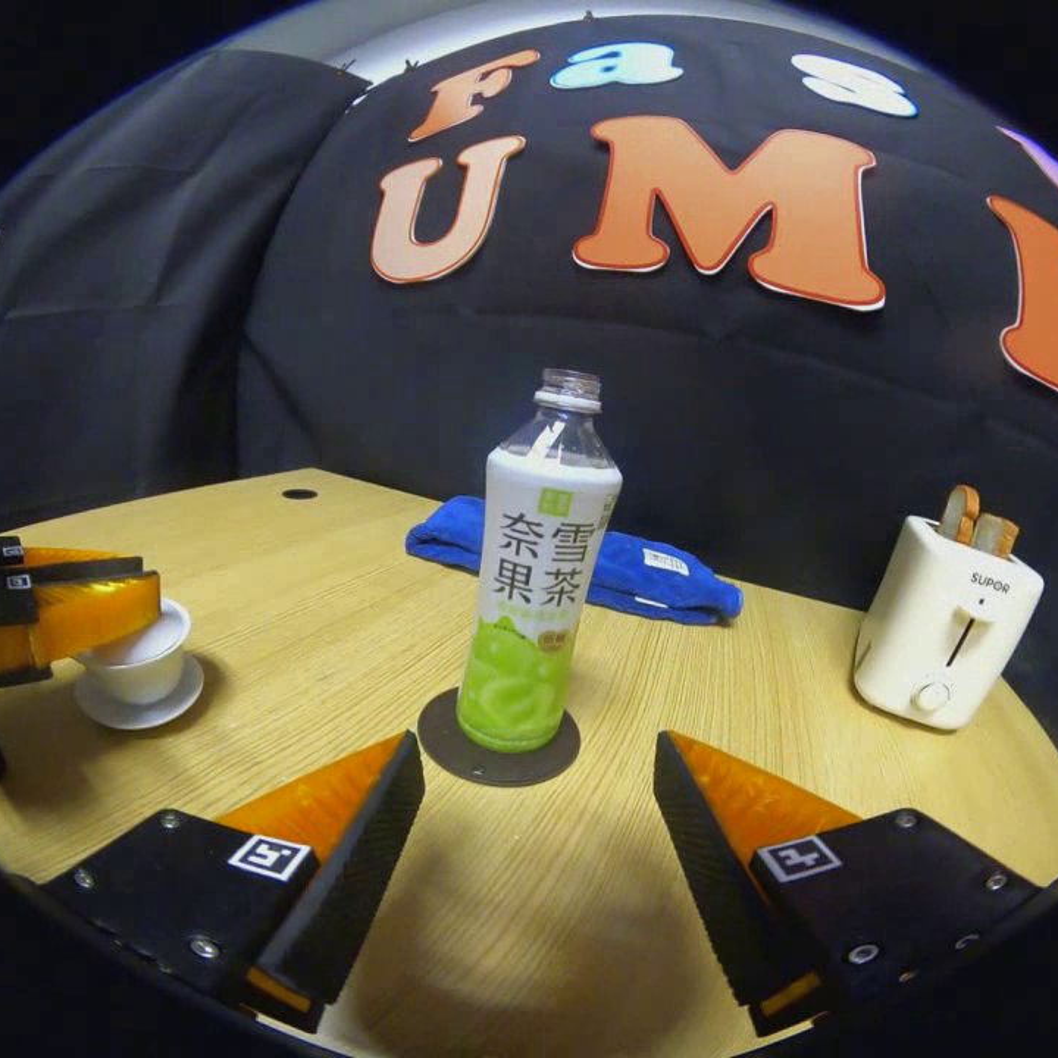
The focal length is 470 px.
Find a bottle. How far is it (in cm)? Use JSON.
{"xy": [556, 479], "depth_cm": 17.7}
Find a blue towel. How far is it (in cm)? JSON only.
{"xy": [654, 582], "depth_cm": 44.6}
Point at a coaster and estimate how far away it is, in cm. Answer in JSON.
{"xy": [470, 761], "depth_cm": 22.7}
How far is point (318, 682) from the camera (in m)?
0.270
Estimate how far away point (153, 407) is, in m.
0.683
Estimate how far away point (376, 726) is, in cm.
24.2
